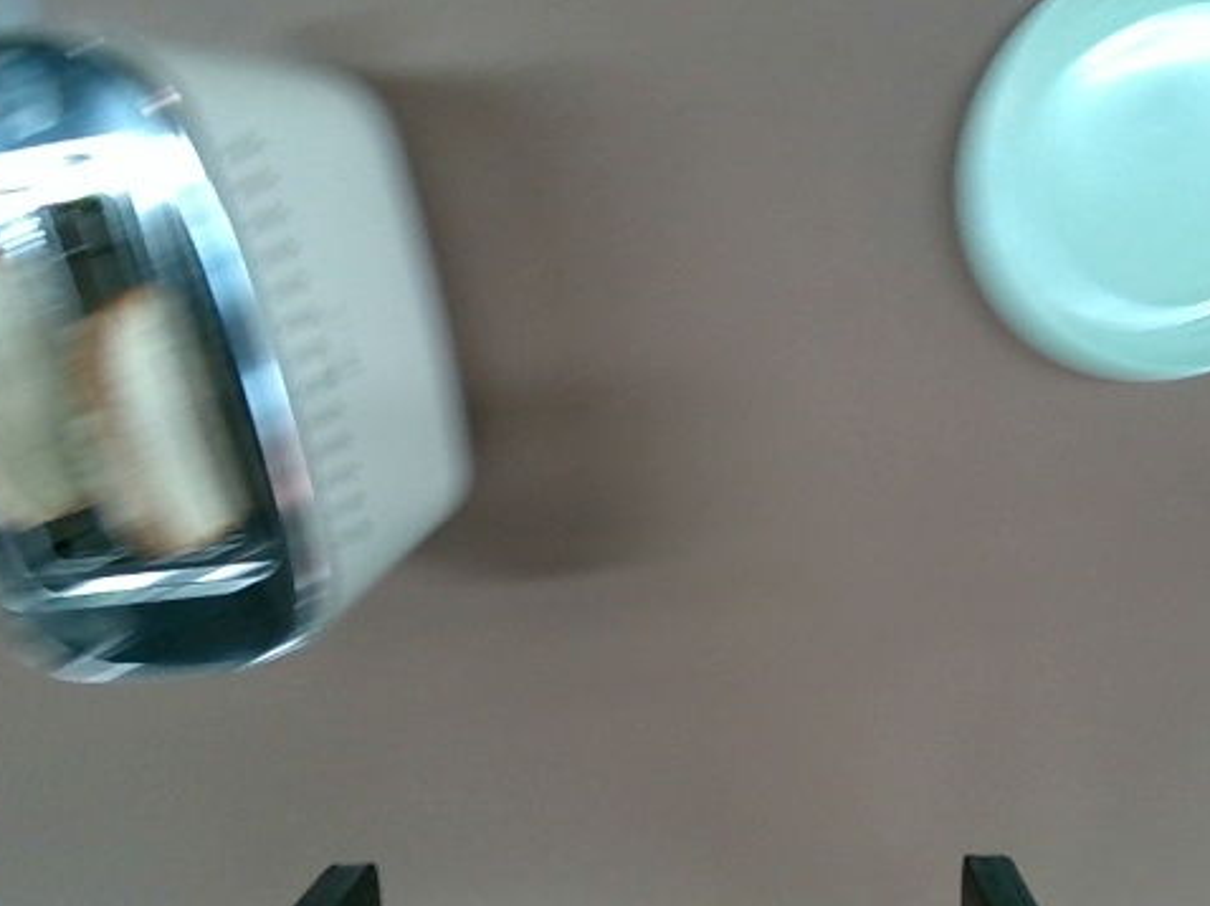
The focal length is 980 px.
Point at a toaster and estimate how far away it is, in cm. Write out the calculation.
Pixel: (193, 423)
Edge pixels: (196, 51), (196, 671)
Size in pixels = 671 - 51 = 620 px
Actual size: about 24.5 cm
Distance from the camera = focal length * actual size / size in pixels = 980 * 24.5 / 620 = 38.7 cm
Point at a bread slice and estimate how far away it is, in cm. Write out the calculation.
Pixel: (165, 477)
Edge pixels: (114, 302), (186, 550)
Size in pixels = sqrt((186 - 114)^2 + (550 - 302)^2) = 258 px
Actual size: about 9.4 cm
Distance from the camera = focal length * actual size / size in pixels = 980 * 9.4 / 258 = 35.7 cm
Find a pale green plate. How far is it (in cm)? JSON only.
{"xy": [1196, 153], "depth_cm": 46.3}
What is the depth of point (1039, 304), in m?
0.481
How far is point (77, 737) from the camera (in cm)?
65.8
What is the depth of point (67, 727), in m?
0.656
